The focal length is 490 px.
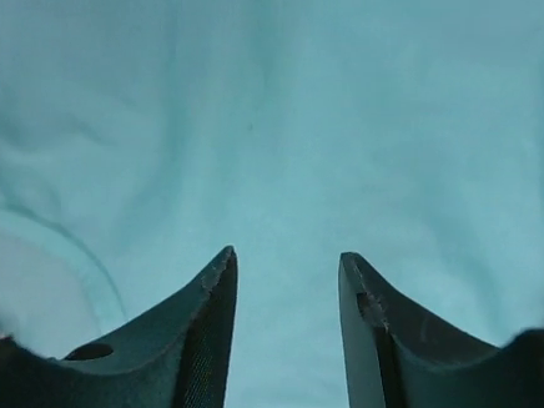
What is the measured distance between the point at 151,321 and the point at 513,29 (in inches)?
8.84

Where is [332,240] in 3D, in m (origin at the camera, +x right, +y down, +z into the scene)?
(0.033, 0.020, 0.266)

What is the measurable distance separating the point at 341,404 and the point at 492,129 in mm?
200

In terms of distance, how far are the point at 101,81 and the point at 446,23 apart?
159mm

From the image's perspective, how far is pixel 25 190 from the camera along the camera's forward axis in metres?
0.228

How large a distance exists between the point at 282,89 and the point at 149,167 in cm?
7.2

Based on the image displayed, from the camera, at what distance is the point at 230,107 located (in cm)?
22.6

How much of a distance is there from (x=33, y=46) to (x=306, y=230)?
151mm

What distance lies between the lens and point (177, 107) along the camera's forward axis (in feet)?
0.731

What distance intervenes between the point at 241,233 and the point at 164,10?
11.2 centimetres

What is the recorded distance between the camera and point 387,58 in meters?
0.228

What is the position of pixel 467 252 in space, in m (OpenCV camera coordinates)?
(0.116, 0.029, 0.284)

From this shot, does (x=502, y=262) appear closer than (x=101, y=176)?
No

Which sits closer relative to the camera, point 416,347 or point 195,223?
point 416,347

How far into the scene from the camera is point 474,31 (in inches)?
9.00

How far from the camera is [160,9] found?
0.670 feet

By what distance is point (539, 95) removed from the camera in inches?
9.78

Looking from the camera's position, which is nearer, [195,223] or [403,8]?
[403,8]

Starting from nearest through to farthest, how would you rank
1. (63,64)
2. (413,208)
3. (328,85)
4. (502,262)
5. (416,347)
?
(416,347) → (63,64) → (328,85) → (413,208) → (502,262)

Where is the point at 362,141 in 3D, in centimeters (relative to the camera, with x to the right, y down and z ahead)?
(4.6, -3.1, 24.4)

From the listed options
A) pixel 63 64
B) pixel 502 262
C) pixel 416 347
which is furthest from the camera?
pixel 502 262

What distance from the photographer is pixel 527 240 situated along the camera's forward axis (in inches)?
11.30

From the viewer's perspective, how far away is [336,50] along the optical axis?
22.2 cm
